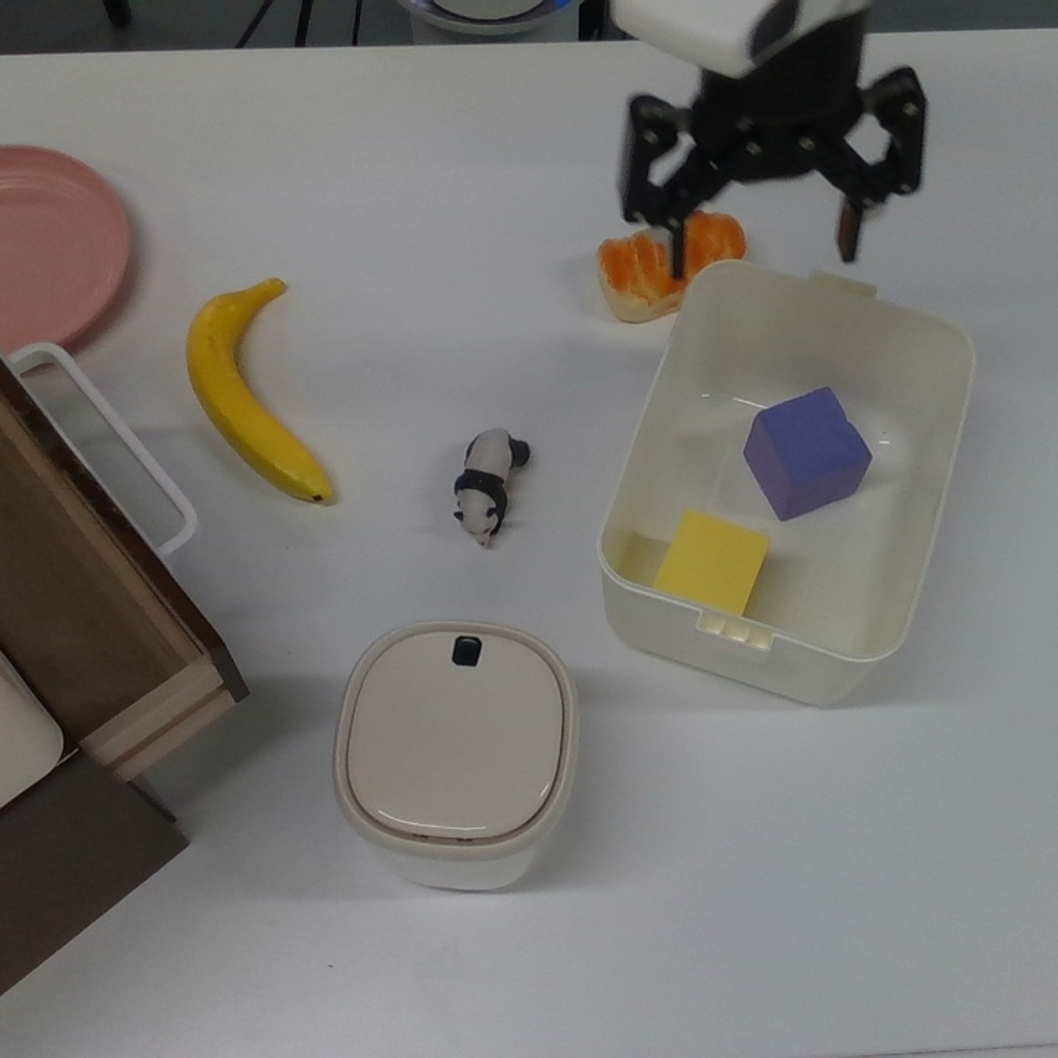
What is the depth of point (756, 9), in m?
0.507
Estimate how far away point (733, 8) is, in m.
0.507
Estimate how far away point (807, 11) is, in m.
0.534
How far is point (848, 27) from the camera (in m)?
0.565
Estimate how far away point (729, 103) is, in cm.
59.6
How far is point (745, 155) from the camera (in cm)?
62.7
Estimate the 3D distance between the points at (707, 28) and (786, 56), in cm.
7.0
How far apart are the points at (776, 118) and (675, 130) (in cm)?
5.8
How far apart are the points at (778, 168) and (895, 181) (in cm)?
6.3
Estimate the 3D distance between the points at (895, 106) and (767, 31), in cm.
13.1
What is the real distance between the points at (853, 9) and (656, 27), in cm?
10.0
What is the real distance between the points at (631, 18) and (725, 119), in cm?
10.1
